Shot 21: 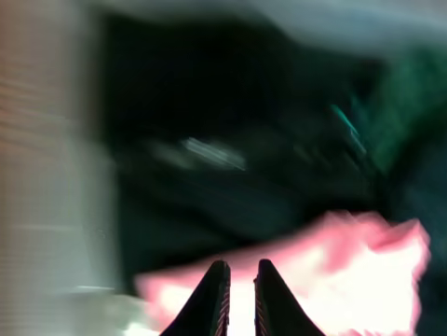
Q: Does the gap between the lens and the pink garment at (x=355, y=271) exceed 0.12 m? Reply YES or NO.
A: YES.
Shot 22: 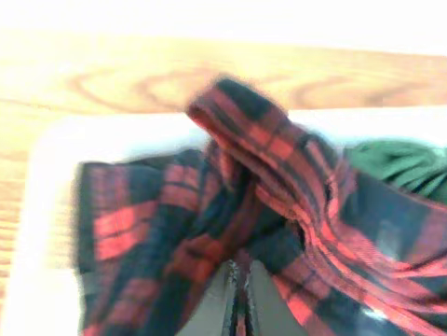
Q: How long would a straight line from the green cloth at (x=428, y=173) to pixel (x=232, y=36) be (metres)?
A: 0.316 m.
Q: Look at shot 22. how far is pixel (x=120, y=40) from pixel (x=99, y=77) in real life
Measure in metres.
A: 0.069 m.
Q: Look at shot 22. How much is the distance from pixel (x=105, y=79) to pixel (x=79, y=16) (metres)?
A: 0.107 m.
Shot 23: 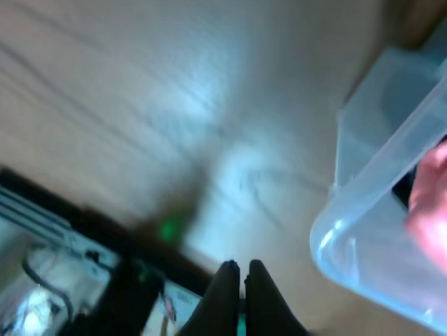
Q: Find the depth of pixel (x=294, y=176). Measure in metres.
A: 0.276 m.
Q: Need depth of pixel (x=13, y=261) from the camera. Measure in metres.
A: 1.480 m.
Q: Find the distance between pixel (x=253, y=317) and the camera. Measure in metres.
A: 0.061 m.
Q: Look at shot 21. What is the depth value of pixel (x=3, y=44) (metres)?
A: 0.263 m.
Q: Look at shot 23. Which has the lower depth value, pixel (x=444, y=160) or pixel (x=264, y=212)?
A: Pixel (x=444, y=160).
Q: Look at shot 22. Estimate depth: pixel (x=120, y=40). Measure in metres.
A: 0.422 m.
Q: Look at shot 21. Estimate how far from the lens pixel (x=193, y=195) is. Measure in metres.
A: 0.281 m.
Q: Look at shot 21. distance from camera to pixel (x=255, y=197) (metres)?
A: 0.288 m.
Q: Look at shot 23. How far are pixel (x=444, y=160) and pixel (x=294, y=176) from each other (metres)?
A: 0.133 m.
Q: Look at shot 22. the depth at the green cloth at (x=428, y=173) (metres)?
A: 0.250 m.
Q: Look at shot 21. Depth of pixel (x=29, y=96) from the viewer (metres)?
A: 0.266 m.
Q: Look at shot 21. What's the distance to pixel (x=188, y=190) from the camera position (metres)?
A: 0.281 m.
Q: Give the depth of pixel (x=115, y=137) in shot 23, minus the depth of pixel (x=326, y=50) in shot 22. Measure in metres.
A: -0.142 m.
